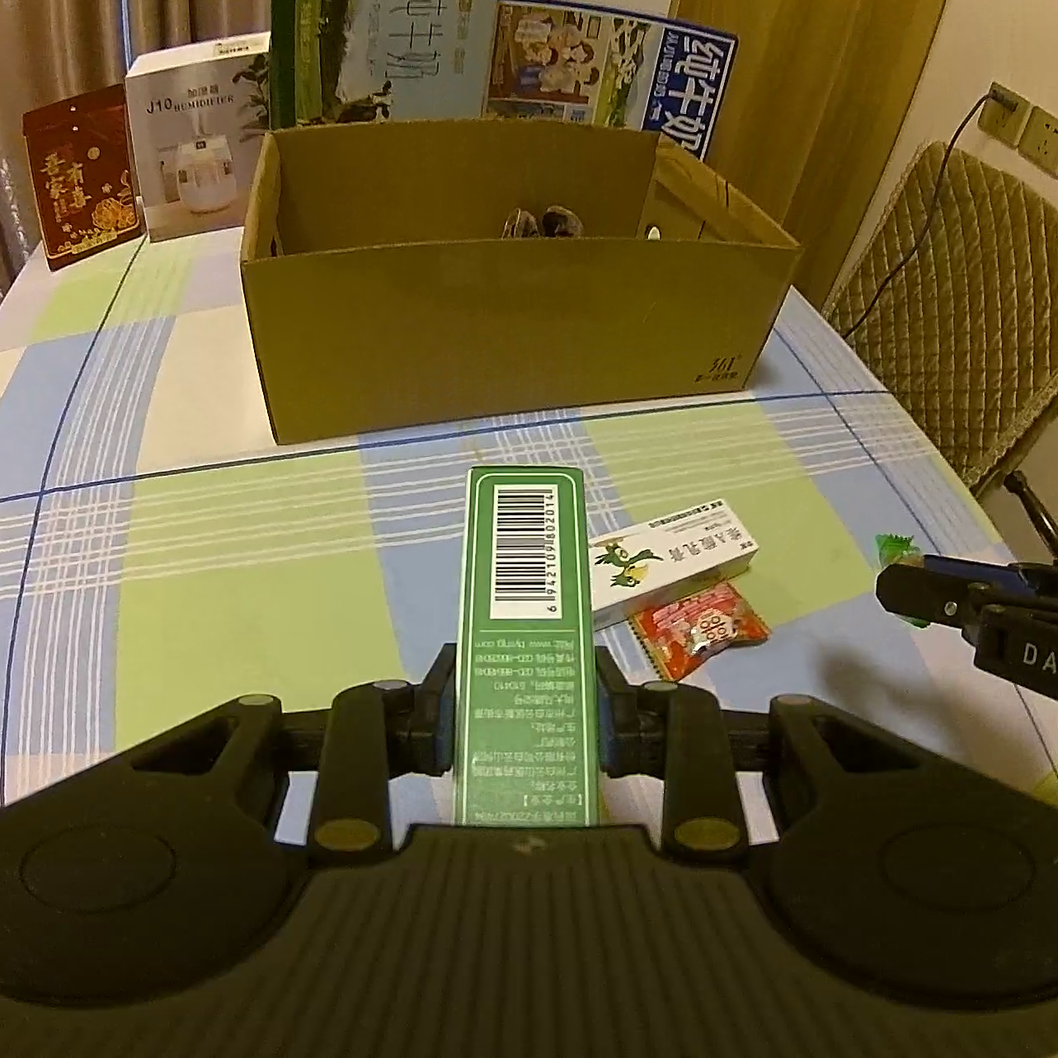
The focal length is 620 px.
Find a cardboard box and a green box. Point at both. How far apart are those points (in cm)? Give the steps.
Cardboard box: at (390, 307), depth ≈ 30.2 cm
Green box: at (524, 769), depth ≈ 11.5 cm
Difference across the image ≈ 17.1 cm
Depth difference = 30.2 - 11.5 = 18.7 cm
Straight-line distance = √(difference across the image² + depth difference²) = √(17.1² + 18.7²) = 25.3 cm
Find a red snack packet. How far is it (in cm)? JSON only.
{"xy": [679, 635], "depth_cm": 30.2}
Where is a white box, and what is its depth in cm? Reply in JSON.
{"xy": [198, 103], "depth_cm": 39.9}
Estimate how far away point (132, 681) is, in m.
0.250
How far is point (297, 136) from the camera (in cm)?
37.9
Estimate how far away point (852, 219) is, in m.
0.926
